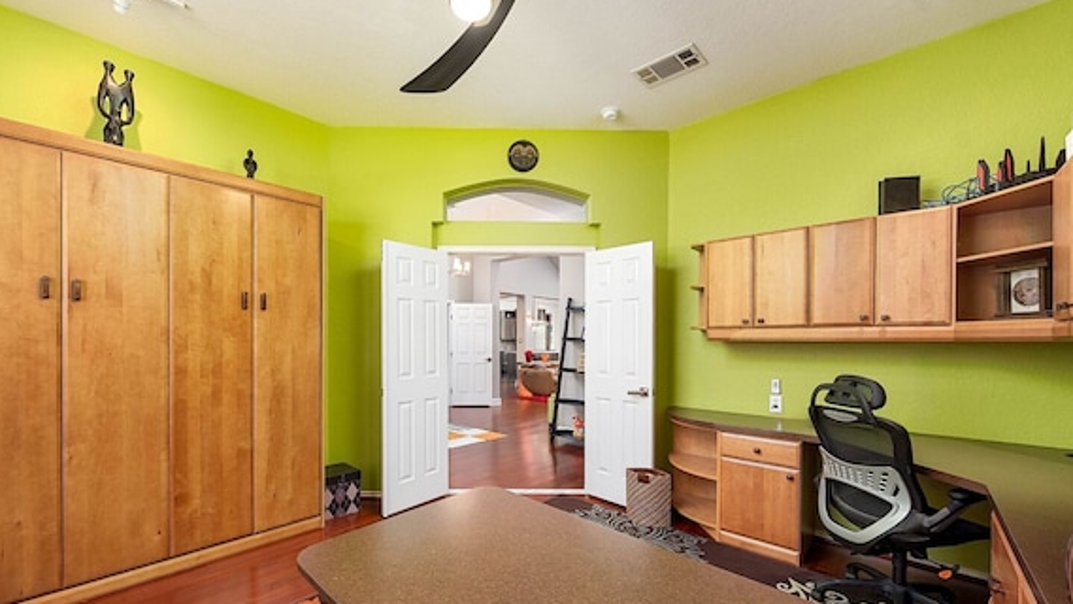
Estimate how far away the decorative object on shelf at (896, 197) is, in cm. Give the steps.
Endpoints: (877, 195), (920, 195)
Physical span ≈ 24.7 cm
Span in the image = 920 - 877 = 43 px
Focal length ≈ 480 px
Distance from the camera = focal length · physical span / span in the image = 480 · 24.7 / 43 = 275.7 cm
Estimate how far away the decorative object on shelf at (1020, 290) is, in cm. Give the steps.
Endpoints: (1023, 266), (1023, 317)
Physical span ≈ 25.3 cm
Span in the image = 317 - 266 = 51 px
Distance from the camera = focal length · physical span / span in the image = 480 · 25.3 / 51 = 238.1 cm
